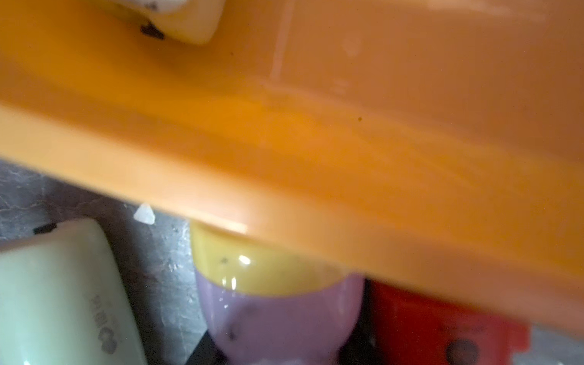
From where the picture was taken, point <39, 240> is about 7.6 cm away.
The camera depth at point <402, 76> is 7.9 cm.
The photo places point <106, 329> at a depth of 8.5 cm.
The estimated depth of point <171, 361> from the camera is 11.4 cm.
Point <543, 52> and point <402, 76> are 3.8 cm apart.
